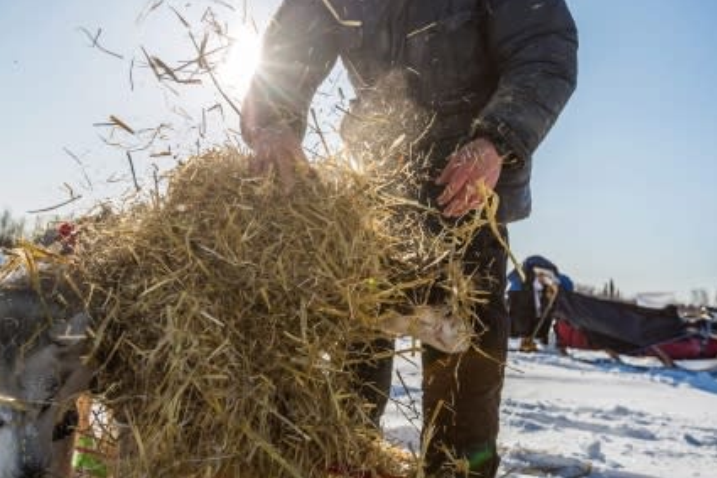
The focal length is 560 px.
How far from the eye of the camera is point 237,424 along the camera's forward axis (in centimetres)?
139

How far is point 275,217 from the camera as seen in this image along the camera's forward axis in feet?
5.39

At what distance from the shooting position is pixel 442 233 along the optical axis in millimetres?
1771

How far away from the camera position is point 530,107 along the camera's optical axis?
197cm

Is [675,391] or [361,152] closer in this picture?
[361,152]

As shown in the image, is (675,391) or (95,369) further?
(675,391)

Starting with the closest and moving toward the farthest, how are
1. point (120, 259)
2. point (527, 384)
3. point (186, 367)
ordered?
point (186, 367), point (120, 259), point (527, 384)

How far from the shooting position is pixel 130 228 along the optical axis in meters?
1.69

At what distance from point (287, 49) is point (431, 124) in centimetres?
78

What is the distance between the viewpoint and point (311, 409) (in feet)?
4.81

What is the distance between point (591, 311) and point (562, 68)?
8.36m

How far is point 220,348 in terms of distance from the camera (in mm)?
1382

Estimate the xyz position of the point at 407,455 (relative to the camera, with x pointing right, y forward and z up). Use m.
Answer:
(0.21, 2.43, -0.91)

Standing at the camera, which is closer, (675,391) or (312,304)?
(312,304)

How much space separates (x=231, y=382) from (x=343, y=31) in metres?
1.75

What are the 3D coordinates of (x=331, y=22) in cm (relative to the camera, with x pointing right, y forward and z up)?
(-13, 254, 100)

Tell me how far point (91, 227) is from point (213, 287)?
1.97 ft

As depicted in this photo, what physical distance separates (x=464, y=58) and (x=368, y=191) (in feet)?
3.04

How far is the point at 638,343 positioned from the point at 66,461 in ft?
30.7

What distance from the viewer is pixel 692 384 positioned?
21.6ft

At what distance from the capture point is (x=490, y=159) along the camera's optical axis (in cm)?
180

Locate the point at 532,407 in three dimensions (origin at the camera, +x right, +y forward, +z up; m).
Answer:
(1.44, 4.72, -1.39)

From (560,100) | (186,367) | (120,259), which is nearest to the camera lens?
(186,367)
